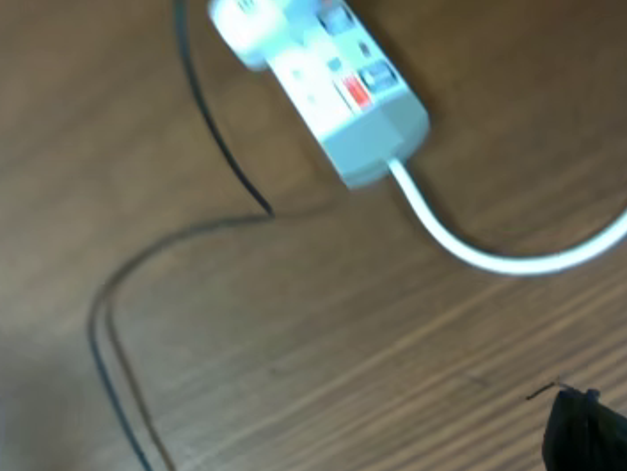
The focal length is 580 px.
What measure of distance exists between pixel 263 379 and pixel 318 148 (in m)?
0.153

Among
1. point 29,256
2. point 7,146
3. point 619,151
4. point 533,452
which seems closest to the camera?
point 533,452

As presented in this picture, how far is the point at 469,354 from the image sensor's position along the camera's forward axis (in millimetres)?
331

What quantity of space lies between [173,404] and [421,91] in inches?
10.15

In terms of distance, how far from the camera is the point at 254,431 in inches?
13.88

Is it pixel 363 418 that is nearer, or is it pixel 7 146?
pixel 363 418

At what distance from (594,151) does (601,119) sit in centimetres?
2.0

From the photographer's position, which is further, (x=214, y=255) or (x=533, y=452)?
(x=214, y=255)

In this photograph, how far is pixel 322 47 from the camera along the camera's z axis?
1.227 ft

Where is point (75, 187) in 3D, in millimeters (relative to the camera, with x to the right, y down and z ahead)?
(-186, -37, 435)

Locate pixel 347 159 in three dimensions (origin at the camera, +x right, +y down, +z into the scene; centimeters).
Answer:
(2.0, -4.7, 35.4)

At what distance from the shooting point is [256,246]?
0.381 metres

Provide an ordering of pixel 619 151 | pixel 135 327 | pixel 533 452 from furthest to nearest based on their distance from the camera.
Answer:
pixel 135 327 → pixel 619 151 → pixel 533 452

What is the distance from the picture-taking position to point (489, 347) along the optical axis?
1.079ft

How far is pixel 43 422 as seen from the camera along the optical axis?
393 millimetres

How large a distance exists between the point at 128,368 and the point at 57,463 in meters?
0.079

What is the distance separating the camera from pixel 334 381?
0.347 metres

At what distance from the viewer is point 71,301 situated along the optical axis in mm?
410

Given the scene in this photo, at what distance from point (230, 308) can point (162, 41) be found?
0.224 meters

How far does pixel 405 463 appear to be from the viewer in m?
0.326

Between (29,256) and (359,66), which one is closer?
(359,66)

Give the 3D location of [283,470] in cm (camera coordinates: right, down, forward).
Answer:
(-1.8, 13.6, 34.3)

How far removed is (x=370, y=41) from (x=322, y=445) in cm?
25.2
